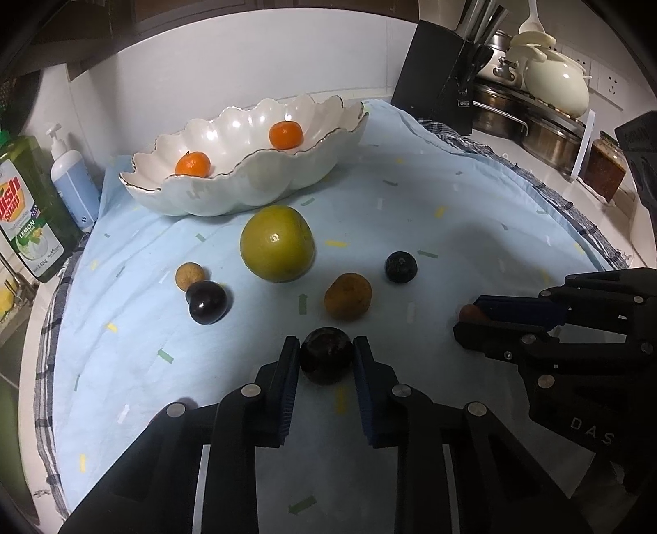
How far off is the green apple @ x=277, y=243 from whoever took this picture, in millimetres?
About 141 millimetres
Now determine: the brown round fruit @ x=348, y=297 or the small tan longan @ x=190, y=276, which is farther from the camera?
The small tan longan
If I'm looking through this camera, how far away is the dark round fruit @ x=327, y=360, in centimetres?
About 10.9 centimetres
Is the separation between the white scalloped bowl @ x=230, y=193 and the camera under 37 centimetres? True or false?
True
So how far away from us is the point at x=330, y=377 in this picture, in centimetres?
About 11.2 centimetres
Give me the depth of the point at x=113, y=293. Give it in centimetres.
About 16.6 centimetres
